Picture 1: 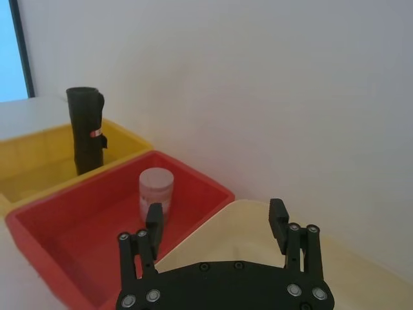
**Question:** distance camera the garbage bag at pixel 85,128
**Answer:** 416 millimeters

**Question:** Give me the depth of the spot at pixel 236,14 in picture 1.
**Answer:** 323 millimeters

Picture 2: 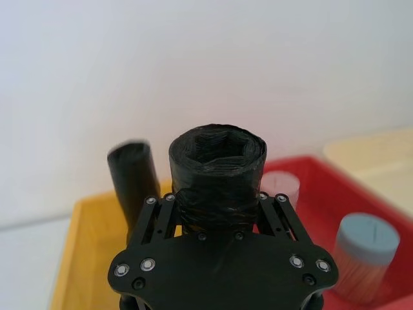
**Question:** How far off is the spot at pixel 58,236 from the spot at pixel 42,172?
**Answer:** 95 millimeters

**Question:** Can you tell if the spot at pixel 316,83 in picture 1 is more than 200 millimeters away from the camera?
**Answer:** yes

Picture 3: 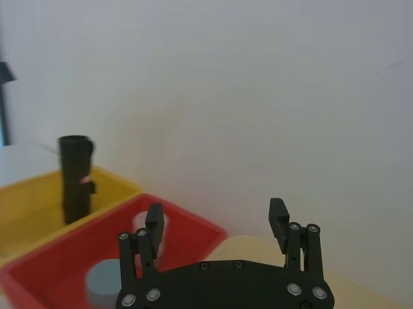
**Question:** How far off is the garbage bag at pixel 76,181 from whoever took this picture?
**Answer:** 425 millimeters

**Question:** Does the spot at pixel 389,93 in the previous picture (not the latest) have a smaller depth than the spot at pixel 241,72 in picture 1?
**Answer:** no

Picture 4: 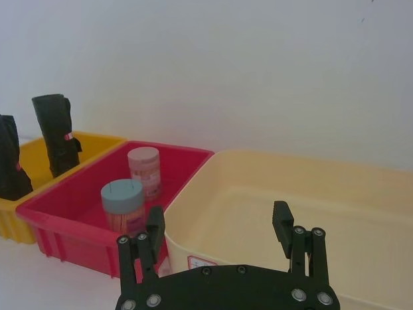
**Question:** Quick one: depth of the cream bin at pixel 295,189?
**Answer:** 426 millimeters

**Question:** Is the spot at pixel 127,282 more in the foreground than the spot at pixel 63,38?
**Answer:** yes

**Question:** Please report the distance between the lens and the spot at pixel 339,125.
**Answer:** 414 millimeters

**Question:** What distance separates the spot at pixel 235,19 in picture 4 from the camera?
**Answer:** 386 millimeters

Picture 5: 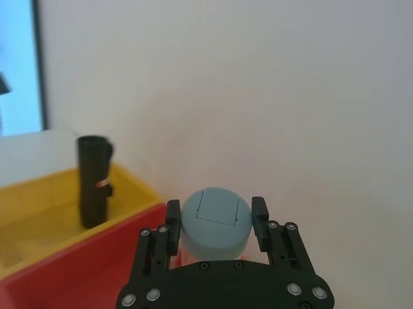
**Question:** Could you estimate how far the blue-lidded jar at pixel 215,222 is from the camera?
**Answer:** 160 millimeters

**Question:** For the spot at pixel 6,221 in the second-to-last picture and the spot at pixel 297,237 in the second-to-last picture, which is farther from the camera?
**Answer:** the spot at pixel 6,221 in the second-to-last picture

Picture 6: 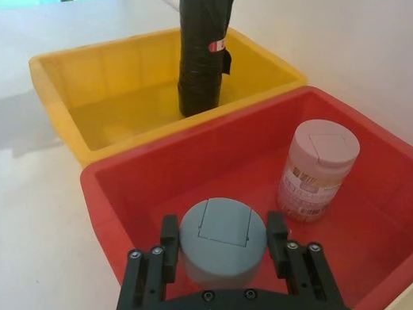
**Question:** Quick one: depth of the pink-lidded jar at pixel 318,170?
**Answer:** 225 millimeters

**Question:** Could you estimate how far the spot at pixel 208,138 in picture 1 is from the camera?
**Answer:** 455 millimeters

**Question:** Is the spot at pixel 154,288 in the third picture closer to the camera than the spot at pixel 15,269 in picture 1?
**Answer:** yes

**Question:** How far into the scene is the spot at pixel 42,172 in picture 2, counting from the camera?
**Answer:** 361 millimeters

